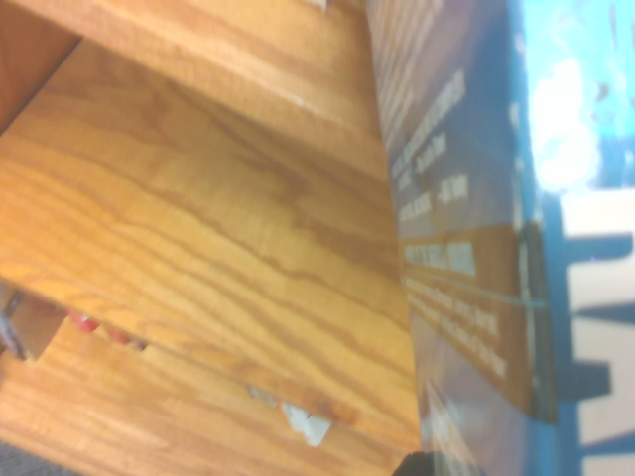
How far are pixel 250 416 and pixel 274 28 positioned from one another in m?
0.744

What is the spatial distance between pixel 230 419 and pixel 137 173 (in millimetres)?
449

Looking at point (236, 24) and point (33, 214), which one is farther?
point (33, 214)

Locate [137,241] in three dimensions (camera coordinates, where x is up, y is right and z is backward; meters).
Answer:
(-0.008, -0.162, -0.537)

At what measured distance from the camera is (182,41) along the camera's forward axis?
0.212 meters

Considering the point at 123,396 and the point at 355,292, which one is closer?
the point at 355,292

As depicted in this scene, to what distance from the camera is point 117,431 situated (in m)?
0.832

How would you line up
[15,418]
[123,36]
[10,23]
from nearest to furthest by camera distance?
[123,36]
[10,23]
[15,418]

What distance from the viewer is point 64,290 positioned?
0.501 metres

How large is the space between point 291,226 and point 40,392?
481 millimetres

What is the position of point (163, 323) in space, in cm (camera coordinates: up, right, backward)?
(-7.8, -13.1, -50.9)

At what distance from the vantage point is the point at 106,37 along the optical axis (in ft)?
0.721

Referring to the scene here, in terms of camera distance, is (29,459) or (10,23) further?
(29,459)

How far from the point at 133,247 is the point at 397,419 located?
0.908ft

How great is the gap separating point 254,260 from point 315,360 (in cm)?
10.7

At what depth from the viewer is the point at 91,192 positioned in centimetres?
54.6

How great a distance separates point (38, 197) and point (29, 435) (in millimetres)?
434

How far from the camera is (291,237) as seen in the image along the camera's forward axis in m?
0.580

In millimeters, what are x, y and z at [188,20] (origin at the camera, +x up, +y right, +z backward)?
(76, -47, -217)

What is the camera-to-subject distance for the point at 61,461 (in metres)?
0.826

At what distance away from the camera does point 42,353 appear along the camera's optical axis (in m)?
0.840

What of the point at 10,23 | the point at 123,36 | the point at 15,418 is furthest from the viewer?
the point at 15,418

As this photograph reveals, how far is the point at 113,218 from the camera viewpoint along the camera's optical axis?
540 millimetres
